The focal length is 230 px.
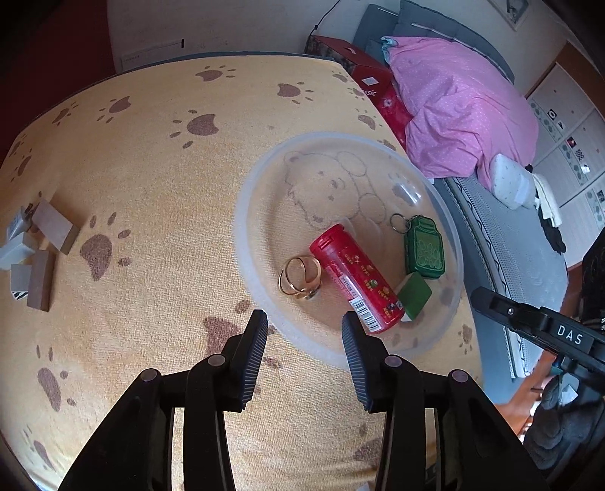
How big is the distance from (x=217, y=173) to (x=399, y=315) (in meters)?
0.207

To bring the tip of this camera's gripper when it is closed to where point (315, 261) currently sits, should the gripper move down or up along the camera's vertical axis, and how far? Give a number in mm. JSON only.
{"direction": "up", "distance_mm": 30}

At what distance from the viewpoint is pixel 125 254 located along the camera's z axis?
15.9cm

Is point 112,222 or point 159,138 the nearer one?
point 112,222

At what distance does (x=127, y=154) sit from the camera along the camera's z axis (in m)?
0.186

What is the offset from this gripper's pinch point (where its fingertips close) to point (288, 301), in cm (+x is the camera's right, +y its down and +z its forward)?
(-1.1, 0.1, 5.3)

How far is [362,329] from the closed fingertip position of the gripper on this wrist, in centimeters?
4.1

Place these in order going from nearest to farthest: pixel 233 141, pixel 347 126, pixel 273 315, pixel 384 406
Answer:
pixel 384 406 < pixel 273 315 < pixel 233 141 < pixel 347 126

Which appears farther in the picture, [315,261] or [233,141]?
[233,141]

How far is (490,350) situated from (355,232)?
108.4 centimetres

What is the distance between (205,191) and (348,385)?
213 mm

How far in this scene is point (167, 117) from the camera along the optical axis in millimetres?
214

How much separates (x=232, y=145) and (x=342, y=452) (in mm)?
319

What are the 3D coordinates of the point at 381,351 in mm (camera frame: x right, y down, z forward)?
(32, 38, 85)

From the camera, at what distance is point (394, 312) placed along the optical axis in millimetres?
168

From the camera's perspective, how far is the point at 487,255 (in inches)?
31.41

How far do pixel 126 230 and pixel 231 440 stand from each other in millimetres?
199

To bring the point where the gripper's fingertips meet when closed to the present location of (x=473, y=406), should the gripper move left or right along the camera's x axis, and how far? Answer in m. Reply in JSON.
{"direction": "right", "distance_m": 0.056}

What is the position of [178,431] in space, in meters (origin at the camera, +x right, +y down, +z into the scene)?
(-0.098, 0.138, 0.125)

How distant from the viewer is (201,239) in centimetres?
18.2

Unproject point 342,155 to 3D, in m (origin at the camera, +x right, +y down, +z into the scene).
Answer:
(0.045, -0.117, 0.251)

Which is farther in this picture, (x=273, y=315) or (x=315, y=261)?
(x=315, y=261)

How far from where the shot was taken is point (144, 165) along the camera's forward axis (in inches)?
7.40

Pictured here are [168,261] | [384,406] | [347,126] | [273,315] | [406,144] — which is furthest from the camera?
[406,144]

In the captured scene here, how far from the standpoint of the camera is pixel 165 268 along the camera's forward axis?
0.546 feet

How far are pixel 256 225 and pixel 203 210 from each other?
0.050m

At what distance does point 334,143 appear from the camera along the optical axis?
0.747ft
